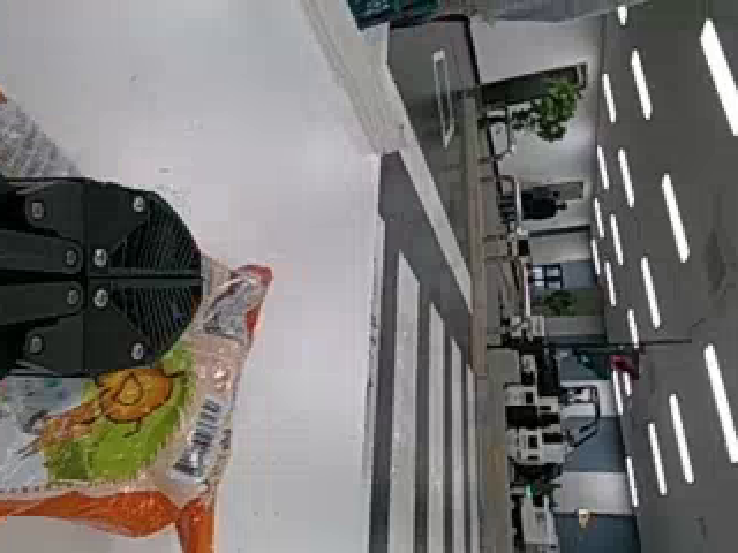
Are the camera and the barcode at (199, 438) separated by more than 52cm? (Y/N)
N

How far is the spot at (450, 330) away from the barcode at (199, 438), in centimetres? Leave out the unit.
517.8

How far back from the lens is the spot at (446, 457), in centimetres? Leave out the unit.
444.2

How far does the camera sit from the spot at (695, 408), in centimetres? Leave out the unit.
662.4

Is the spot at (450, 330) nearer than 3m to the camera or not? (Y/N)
N

